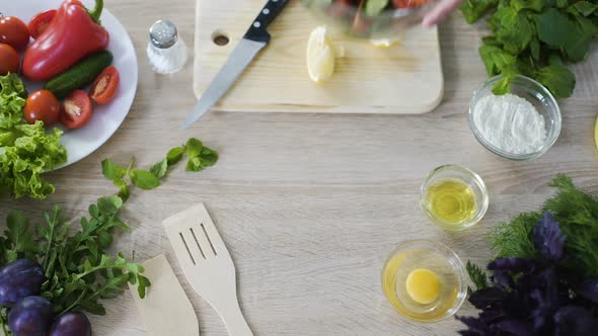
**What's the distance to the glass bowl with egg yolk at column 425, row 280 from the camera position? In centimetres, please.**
114.6cm.

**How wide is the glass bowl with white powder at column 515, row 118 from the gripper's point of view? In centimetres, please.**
11.2cm.

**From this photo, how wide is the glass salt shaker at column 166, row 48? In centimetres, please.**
4.7cm.

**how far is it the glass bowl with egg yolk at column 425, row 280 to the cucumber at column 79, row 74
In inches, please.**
18.5in.

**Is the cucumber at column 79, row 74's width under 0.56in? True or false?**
False.

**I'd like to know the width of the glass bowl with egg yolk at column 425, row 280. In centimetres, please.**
10.1cm.

